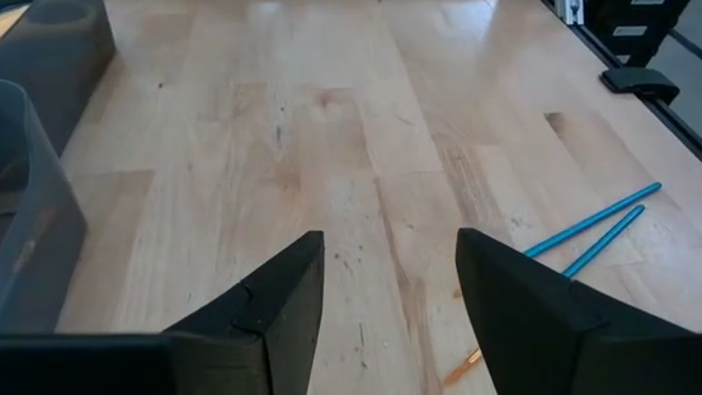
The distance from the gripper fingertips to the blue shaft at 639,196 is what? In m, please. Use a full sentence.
Measured at the fingertips, my distance to the blue shaft at 639,196 is 0.227 m.
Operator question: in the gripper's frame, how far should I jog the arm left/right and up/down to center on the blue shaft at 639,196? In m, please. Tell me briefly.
It's 0.172 m to the right and 0.048 m down.
